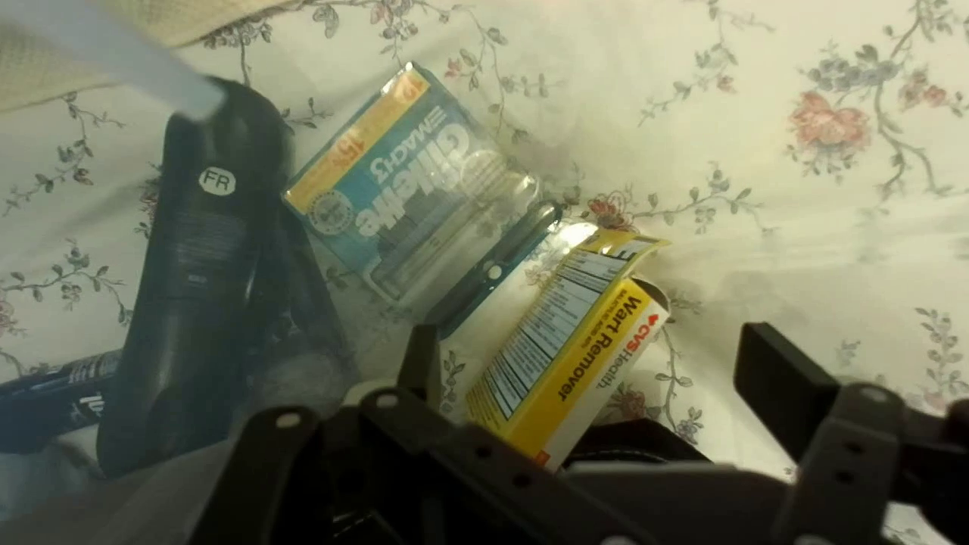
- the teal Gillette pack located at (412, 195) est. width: 11 centimetres
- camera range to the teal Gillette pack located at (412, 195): 26 centimetres
